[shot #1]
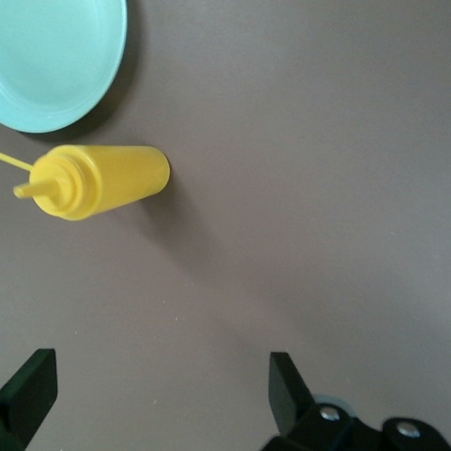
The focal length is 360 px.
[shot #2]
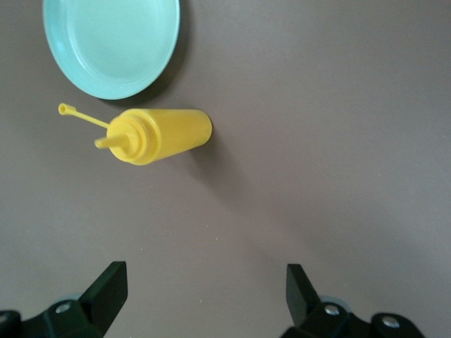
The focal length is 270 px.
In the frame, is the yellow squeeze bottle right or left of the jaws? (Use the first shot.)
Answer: Left.
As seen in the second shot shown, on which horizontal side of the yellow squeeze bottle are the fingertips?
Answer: Right.
